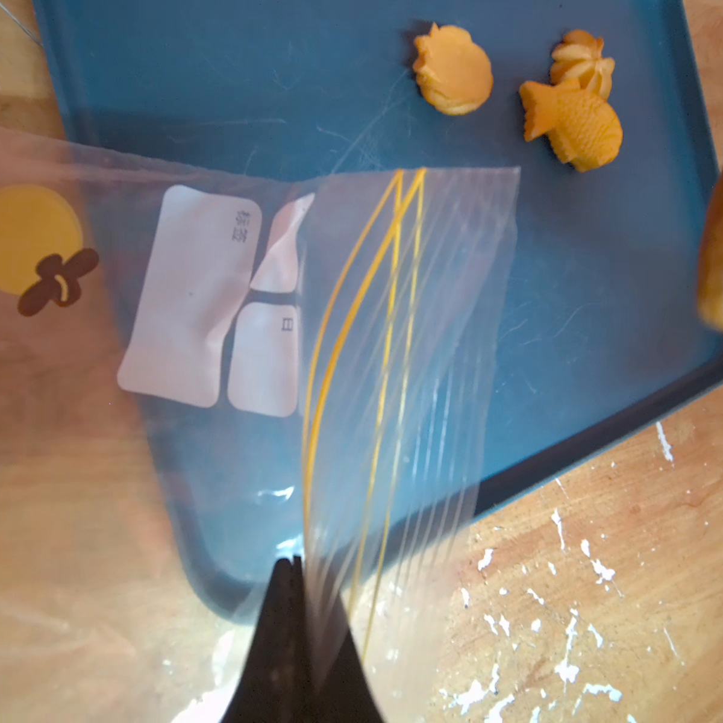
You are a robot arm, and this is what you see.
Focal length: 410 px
### Give an estimate of the overall length of the orange fish located at x=568, y=114.
about 6.5 centimetres

